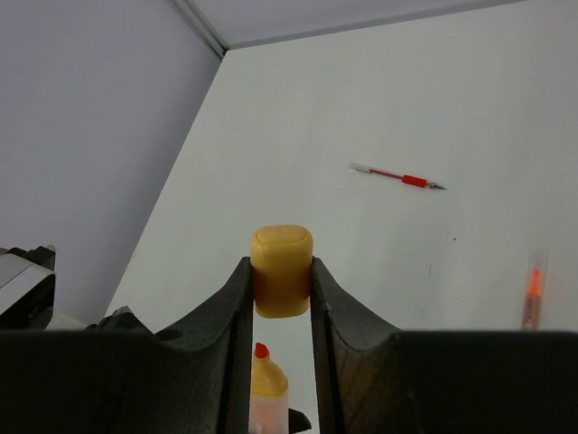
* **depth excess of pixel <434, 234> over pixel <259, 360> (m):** 0.259
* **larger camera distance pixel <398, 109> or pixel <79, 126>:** pixel <79, 126>
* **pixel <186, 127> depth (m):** 0.790
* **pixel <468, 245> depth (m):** 0.391
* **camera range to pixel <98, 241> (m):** 0.665
